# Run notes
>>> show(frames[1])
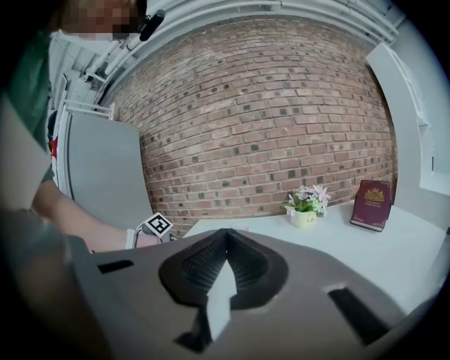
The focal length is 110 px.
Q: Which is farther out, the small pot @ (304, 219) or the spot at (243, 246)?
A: The small pot @ (304, 219).
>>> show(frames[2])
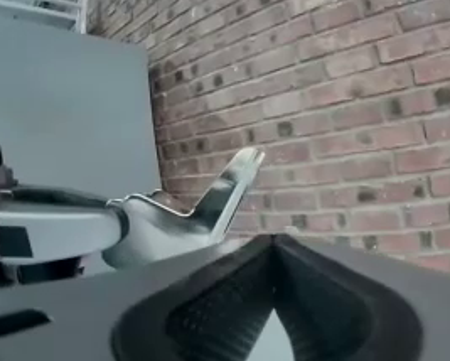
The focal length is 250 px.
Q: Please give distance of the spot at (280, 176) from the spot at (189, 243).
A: 0.493 metres.
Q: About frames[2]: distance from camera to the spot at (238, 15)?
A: 0.604 metres.
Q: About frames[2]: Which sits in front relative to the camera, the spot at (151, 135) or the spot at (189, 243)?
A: The spot at (189, 243).
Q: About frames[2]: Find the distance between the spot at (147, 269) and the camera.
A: 0.080 metres.
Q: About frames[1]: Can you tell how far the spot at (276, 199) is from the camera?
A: 0.569 metres.
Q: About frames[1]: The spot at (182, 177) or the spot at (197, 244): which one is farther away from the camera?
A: The spot at (182, 177).
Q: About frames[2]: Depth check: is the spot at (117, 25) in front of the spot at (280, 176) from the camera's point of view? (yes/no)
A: No.
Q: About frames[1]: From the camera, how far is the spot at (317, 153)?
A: 0.486 metres.
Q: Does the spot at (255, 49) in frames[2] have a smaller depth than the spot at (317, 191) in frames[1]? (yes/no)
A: No.
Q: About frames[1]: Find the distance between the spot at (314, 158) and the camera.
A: 0.493 metres.
